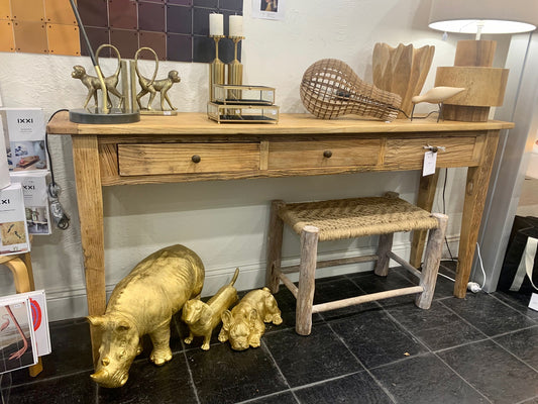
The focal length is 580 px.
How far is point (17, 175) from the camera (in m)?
1.835
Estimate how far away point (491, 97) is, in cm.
219.6
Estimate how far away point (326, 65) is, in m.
2.078
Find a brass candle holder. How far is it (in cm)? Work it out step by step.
Pixel: (216, 69)
Endpoints: (212, 101), (218, 35)
Size in the image = sqrt((218 - 212)^2 + (101 - 35)^2) = 66 px
Real size: about 23.1 cm
Distance = focal length * real size / size in the image = 580 * 23.1 / 66 = 203.0 cm
